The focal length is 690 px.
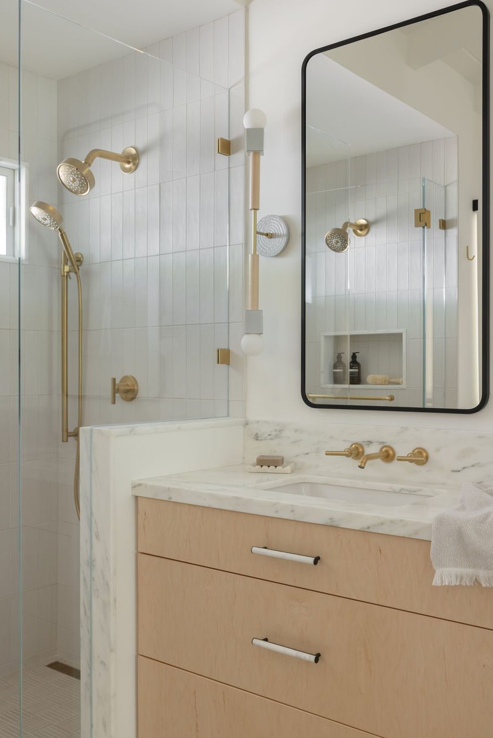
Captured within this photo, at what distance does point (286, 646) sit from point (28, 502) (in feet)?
2.49

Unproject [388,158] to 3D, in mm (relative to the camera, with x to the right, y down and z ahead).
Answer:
(423, -629, 2060)

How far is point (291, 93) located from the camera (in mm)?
2344

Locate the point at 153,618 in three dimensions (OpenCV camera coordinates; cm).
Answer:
(-25, 68, 187)

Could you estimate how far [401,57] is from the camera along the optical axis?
2.05 meters

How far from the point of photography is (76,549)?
6.15 feet

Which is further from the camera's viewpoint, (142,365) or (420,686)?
(142,365)

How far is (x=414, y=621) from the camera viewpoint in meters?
1.41

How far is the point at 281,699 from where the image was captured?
1610 mm

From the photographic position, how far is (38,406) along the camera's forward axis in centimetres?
179

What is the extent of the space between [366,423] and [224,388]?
54cm

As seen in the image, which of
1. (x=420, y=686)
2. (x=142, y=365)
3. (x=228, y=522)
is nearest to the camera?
(x=420, y=686)

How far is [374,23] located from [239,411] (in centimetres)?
133

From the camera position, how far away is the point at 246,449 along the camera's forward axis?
240cm

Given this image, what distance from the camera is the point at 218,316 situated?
7.78ft

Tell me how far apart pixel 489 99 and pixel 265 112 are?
83 cm

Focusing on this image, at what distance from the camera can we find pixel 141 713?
187 centimetres

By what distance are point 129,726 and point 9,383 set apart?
1402 millimetres

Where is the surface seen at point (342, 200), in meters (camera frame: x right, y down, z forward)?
(0.30, -0.53, 2.18)

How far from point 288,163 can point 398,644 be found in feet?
5.21

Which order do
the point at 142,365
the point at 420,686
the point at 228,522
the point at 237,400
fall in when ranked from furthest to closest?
the point at 237,400, the point at 142,365, the point at 228,522, the point at 420,686

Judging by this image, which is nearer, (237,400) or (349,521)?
(349,521)

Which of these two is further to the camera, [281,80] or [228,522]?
[281,80]
